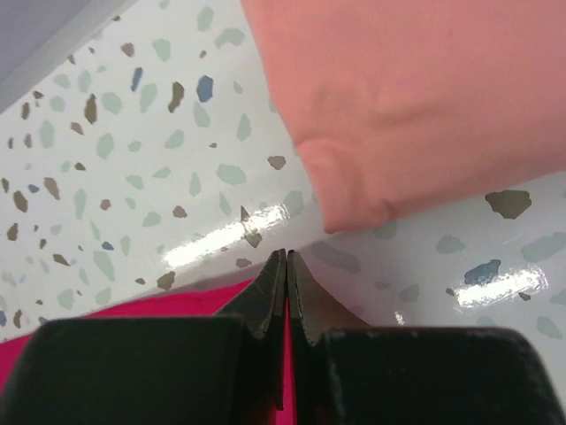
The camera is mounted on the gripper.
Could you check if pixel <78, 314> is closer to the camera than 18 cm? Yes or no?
no

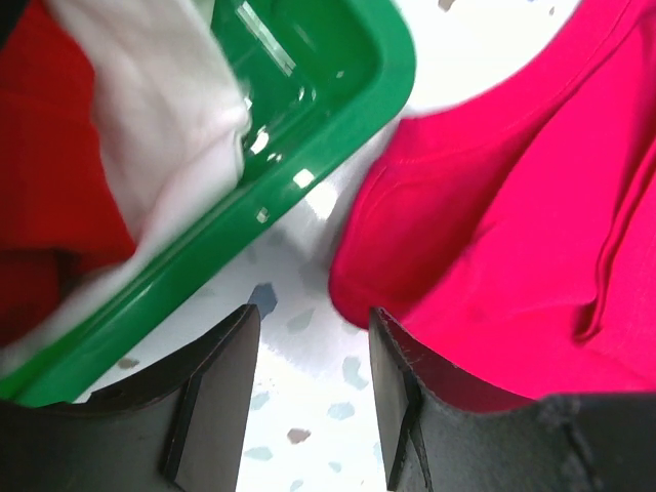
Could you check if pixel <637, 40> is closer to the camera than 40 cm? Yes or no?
yes

